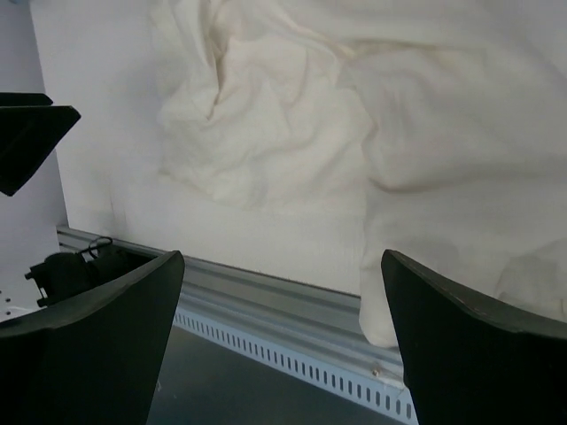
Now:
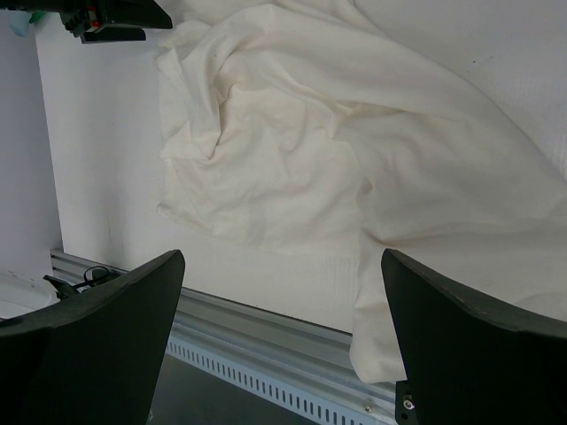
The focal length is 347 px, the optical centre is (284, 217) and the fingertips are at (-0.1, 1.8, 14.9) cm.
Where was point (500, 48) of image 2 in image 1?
out of view
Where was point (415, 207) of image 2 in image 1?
[425, 151]
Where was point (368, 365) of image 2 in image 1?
[377, 327]
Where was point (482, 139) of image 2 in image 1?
[500, 70]
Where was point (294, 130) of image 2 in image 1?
[295, 80]
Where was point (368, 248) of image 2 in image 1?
[374, 198]
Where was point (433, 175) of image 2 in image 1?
[445, 115]
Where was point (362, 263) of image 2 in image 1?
[369, 215]
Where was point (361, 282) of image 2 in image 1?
[367, 238]
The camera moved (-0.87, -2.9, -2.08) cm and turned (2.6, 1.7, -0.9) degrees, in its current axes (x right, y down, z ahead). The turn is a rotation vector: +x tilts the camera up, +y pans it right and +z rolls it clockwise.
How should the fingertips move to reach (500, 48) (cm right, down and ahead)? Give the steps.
Same point in image 1: out of view, so can't triangulate
Depth ≈ 26.5 cm
Right of the camera ≈ 16.7 cm
Down from the camera ≈ -13.1 cm
From the fingertips = (right, down, depth) - fingertips = (16.7, -13.1, 26.5) - (-0.1, 1.8, 14.9) = (16.8, -14.9, 11.6) cm
Would the fingertips close on that exact spot? no
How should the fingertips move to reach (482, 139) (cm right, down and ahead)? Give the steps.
Same point in image 1: (500, 70)
Lens distortion: small
With the camera's turn undone = (500, 70) rotated by (-2.6, -1.7, 0.9) degrees = (484, 94)
Disparity in y = 94 - 139 = -45 px
Pixels from centre = 94 - 217 = -123 px
Depth = (focal length × move down - pixels from centre × move ahead) / disparity = (347 × (-2.9) - (-123) × (-2.08)) / (-45) = (-1006.3 - 255.84) / (-45) = -1262.14 / (-45) = 28.0 cm
Right of the camera ≈ 16.2 cm
Down from the camera ≈ -6.4 cm
From the fingertips = (right, down, depth) - fingertips = (16.2, -6.4, 28.0) - (-0.1, 1.8, 14.9) = (16.3, -8.2, 13.1) cm
Would the fingertips close on that exact spot? no
